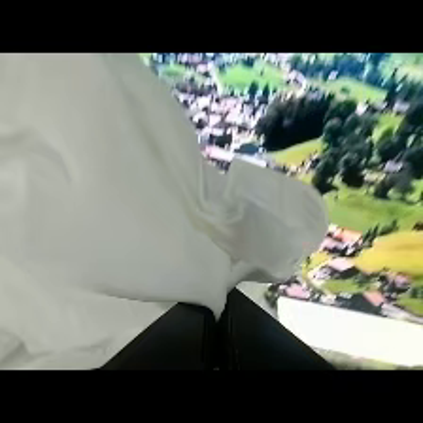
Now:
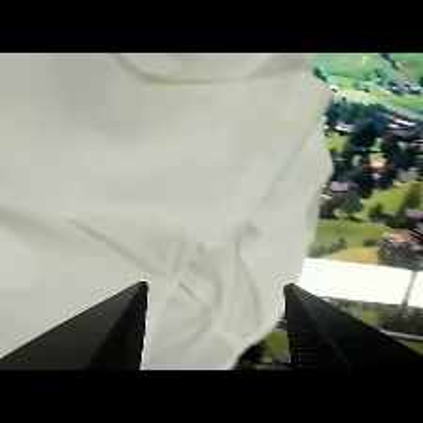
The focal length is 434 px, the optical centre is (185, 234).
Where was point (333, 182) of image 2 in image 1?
[387, 161]
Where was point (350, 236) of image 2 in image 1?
[402, 219]
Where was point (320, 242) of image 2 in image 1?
[373, 223]
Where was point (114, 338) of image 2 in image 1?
on the gripper
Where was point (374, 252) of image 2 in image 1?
out of view
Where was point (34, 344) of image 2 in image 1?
on the gripper
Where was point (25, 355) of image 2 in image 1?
on the gripper
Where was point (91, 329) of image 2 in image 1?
on the gripper
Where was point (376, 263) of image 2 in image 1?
out of view
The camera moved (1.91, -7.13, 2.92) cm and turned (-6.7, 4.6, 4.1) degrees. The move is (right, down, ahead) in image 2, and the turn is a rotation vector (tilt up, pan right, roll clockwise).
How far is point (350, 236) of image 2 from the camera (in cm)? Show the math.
Match in image 1: (402, 219)
Lens distortion: small
Corrected for the turn = (402, 219) rotated by (6.7, -4.6, -4.1) degrees = (359, 155)
Shift in y = 155 - 236 = -81 px
Pixels from centre = 155 - 234 = -79 px
Depth = (focal length * move down - pixels from centre * move ahead) / shift = (434 * (-7.13) - (-79) * 2.92) / (-81) = (-3094.42 - (-230.68)) / (-81) = -2863.74 / (-81) = 35.4 cm
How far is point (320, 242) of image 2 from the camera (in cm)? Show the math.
Match in image 1: (373, 223)
Lens distortion: small
Corrected for the turn = (373, 223) rotated by (6.7, -4.6, -4.1) degrees = (332, 161)
Shift in y = 161 - 242 = -81 px
Pixels from centre = 161 - 234 = -73 px
Depth = (focal length * move down - pixels from centre * move ahead) / shift = (434 * (-7.13) - (-73) * 2.92) / (-81) = (-3094.42 - (-213.16)) / (-81) = -2881.26 / (-81) = 35.6 cm
